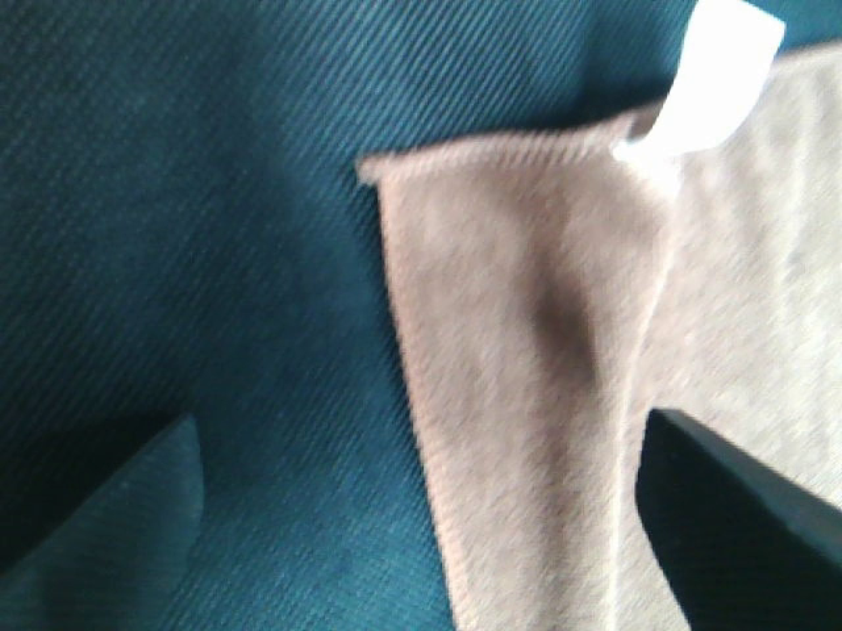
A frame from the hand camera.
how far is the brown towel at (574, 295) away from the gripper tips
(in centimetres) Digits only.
5.3
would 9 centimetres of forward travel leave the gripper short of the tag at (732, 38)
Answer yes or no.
no
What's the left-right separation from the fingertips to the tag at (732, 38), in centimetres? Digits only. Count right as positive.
7.3
